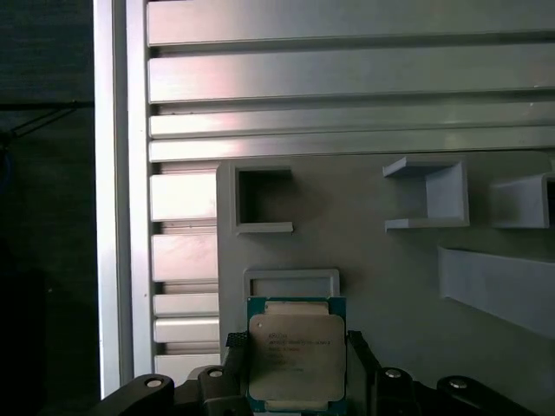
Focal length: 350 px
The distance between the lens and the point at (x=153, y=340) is 22.7 cm.
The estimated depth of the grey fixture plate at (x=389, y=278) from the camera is 21.8 cm.
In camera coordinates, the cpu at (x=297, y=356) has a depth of 15.1 cm.
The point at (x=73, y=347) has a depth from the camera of 104.4 cm.
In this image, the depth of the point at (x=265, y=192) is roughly 22.2 cm.
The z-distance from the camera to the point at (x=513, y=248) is 21.9 cm.
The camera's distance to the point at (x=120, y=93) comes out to 23.3 cm.
